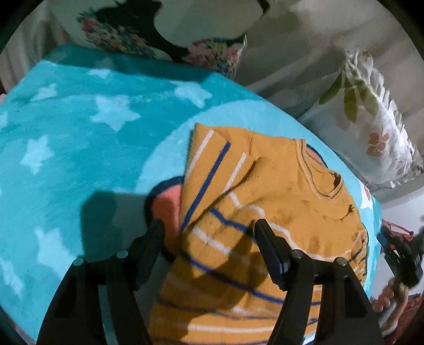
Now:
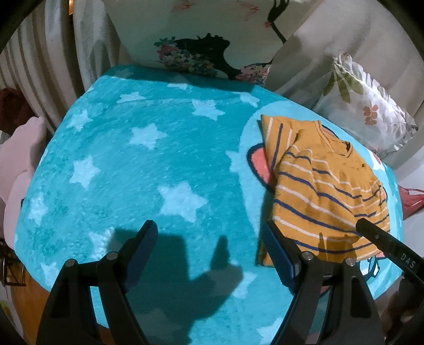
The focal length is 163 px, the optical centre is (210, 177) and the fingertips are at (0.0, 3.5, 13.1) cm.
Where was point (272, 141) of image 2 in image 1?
[198, 178]
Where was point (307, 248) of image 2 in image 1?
out of view
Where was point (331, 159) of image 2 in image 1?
[303, 217]
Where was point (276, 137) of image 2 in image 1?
[209, 170]
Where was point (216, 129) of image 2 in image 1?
[111, 148]
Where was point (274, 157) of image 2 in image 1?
[191, 210]
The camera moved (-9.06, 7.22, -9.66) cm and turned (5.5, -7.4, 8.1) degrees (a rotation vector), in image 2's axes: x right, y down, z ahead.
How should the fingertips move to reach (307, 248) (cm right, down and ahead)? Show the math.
Match in image 1: out of view, so can't triangulate
Depth by eye ≈ 16.7 cm
Right of the camera ≈ 12.4 cm
Down from the camera ≈ 9.1 cm
Offset = (right, down, depth) - fingertips = (12.4, 9.1, 16.7) - (0.0, 3.5, 13.1) = (12.4, 5.6, 3.6) cm
If I closed now, would that point be between the fingertips? no
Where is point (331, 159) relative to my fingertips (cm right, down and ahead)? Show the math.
Match in image 1: (303, 217)
Lens distortion: too large to triangulate
Depth by eye ≈ 22.4 cm
Right of the camera ≈ 21.1 cm
Down from the camera ≈ -3.1 cm
Offset = (right, down, depth) - fingertips = (21.1, -3.1, 22.4) - (0.0, 3.5, 13.1) = (21.1, -6.6, 9.3) cm
If I closed now, would that point be between the fingertips? no
